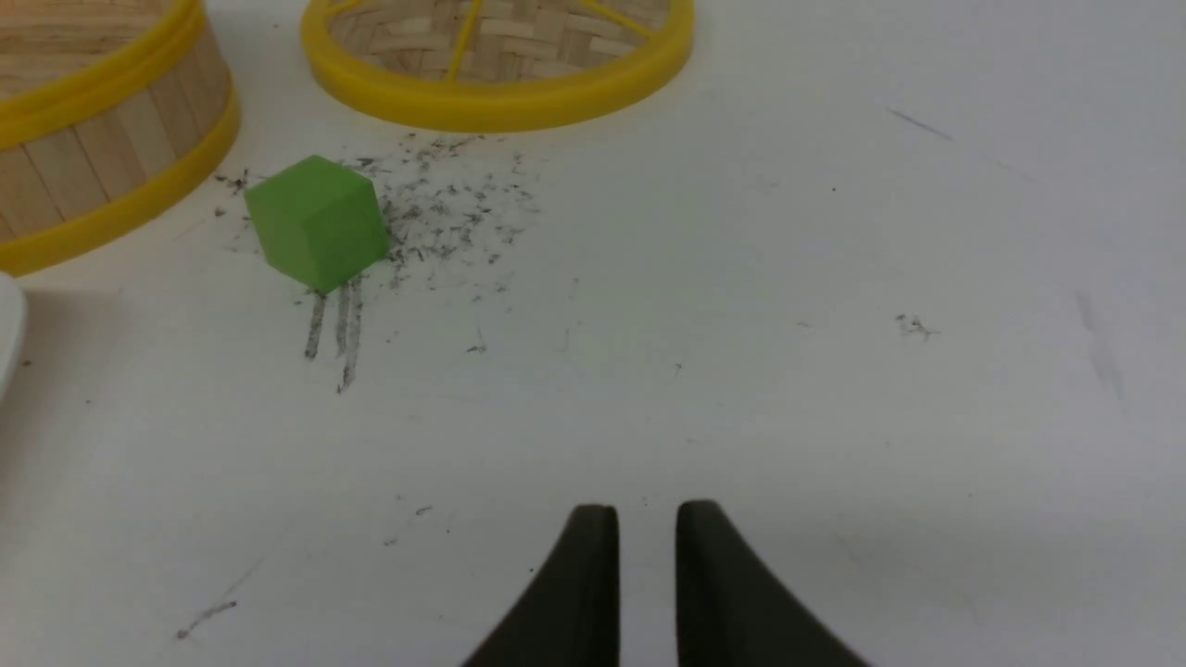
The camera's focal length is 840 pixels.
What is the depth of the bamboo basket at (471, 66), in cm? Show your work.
Real span ≈ 19.6 cm
Edges: (312, 65), (682, 65)
Span in the image = 682 − 312 = 370 px
Distance from the camera = focal length × real span ÷ span in the image = 840 × 19.6 ÷ 370 = 44.5 cm
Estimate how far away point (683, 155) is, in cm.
40.8
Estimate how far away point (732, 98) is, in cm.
44.8
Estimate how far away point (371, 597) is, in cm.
23.9
